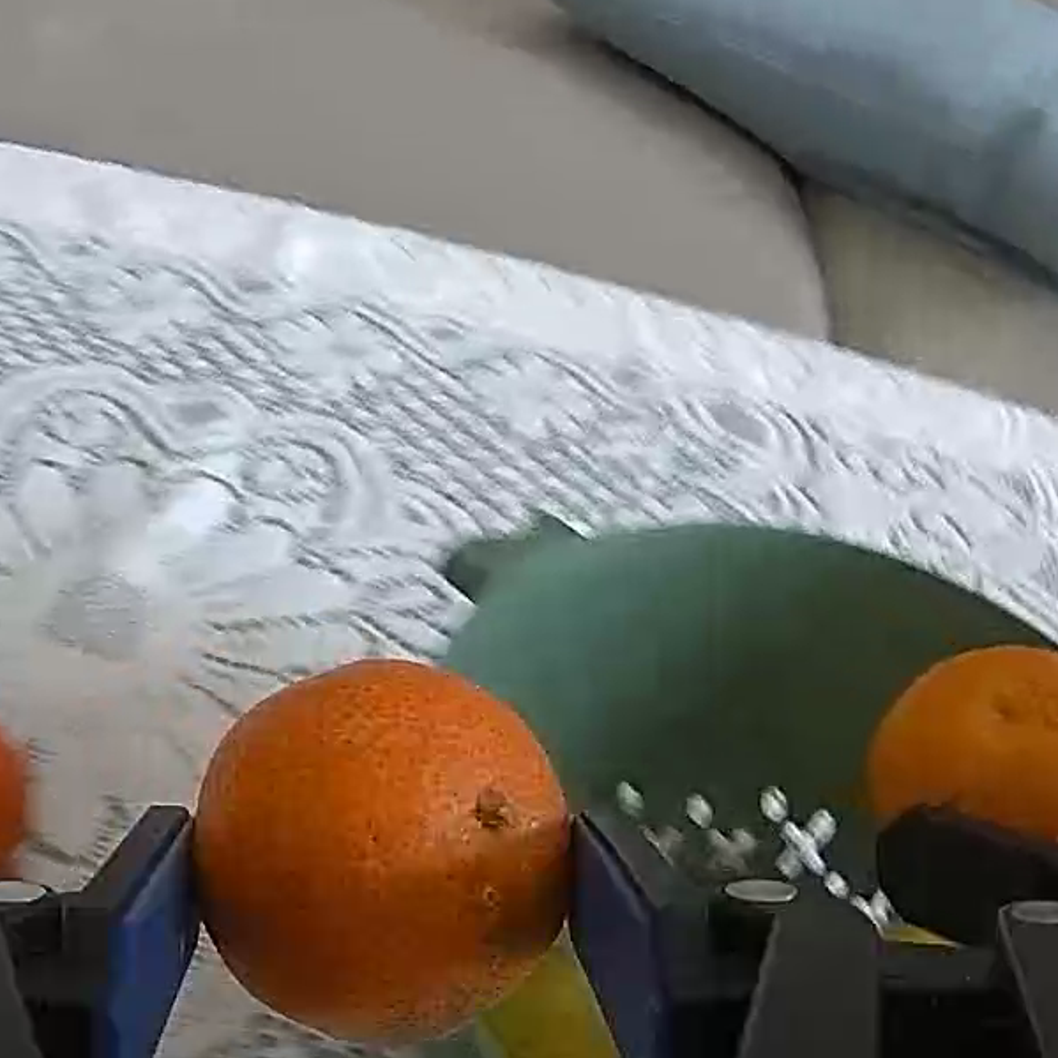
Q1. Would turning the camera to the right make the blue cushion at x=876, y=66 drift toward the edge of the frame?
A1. no

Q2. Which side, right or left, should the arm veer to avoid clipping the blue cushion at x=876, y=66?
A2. left

